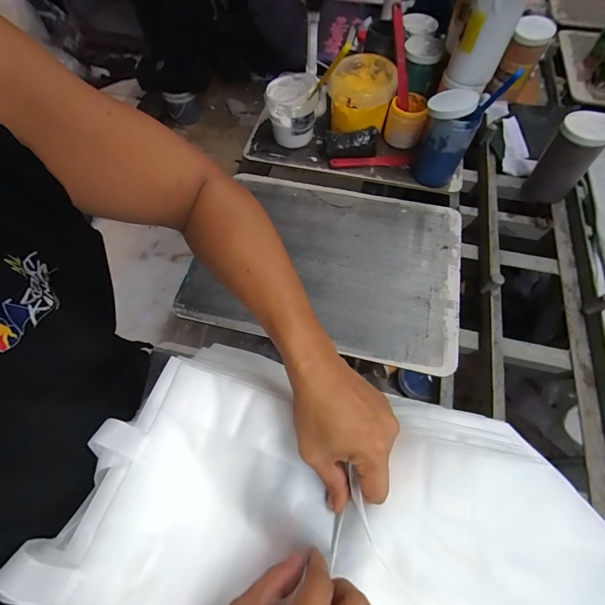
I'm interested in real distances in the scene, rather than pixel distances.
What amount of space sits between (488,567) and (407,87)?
36.63 inches

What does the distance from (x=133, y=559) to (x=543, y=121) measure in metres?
1.274

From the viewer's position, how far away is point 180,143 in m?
0.302

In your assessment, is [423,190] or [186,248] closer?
[423,190]

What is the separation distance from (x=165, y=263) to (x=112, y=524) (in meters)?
1.519

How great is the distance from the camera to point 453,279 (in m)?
0.665

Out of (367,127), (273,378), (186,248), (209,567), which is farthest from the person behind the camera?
(186,248)

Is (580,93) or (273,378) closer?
(273,378)

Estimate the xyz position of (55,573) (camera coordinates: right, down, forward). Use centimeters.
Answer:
(-19.9, 21.9, 25.9)

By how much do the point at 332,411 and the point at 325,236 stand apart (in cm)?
51.9

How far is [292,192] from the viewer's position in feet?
2.581

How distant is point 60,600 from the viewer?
0.256m

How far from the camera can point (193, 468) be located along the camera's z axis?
31.8 cm

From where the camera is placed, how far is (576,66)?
110.2cm

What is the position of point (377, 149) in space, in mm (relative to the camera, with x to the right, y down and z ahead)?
(186, -381, 802)

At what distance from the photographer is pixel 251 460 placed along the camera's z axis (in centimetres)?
31.6

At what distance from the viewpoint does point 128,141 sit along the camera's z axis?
9.98 inches

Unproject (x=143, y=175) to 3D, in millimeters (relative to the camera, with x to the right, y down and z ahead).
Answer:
(-133, -106, 269)

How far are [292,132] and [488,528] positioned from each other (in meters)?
0.822

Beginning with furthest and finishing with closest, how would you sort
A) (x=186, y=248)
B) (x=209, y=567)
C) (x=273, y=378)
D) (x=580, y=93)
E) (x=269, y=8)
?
(x=186, y=248), (x=580, y=93), (x=269, y=8), (x=273, y=378), (x=209, y=567)

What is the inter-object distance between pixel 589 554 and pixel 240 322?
21.08 inches

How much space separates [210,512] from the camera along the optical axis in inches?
11.93

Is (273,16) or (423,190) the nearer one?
(423,190)
